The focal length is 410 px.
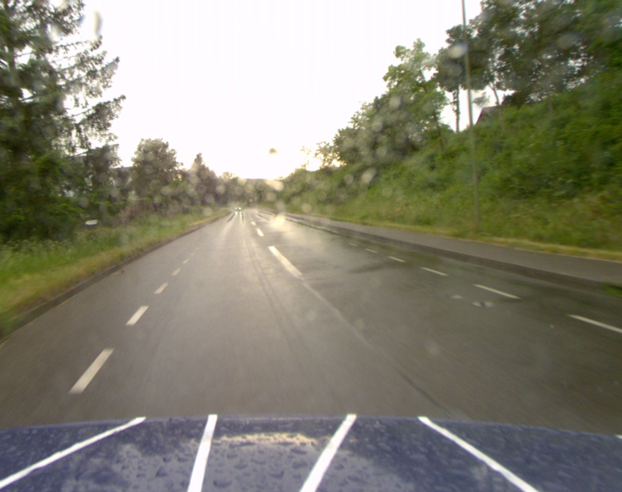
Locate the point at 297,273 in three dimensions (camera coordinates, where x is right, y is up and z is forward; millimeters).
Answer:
(-421, -617, 9809)

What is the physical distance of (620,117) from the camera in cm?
1338

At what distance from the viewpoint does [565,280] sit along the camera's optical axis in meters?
8.40

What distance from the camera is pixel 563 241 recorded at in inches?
492

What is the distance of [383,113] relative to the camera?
46.7 metres

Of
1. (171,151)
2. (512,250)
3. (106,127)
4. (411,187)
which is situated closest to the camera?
(512,250)

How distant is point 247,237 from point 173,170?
135 ft

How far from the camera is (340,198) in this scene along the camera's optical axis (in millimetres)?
40746

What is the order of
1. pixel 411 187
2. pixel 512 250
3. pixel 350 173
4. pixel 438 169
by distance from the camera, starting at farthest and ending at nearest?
pixel 350 173
pixel 411 187
pixel 438 169
pixel 512 250

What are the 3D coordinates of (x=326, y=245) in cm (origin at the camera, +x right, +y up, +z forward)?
(39, 3, 1594)

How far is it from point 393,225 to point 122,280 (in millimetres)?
15265

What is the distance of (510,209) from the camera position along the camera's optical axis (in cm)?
1576

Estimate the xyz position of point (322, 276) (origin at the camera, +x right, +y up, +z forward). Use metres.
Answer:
(0.14, -0.66, 9.57)

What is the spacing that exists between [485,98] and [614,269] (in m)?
16.3

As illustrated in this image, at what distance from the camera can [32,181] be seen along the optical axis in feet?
31.0

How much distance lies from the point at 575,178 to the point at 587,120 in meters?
1.66

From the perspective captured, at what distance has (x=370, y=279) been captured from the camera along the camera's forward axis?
29.9ft

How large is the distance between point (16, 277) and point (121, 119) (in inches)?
484

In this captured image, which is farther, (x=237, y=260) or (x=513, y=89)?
(x=513, y=89)

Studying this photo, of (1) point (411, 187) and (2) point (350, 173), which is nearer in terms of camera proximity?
(1) point (411, 187)

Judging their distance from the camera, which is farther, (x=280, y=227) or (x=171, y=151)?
(x=171, y=151)

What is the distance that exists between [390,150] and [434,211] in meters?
20.9

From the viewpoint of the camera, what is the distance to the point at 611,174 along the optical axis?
13.2m
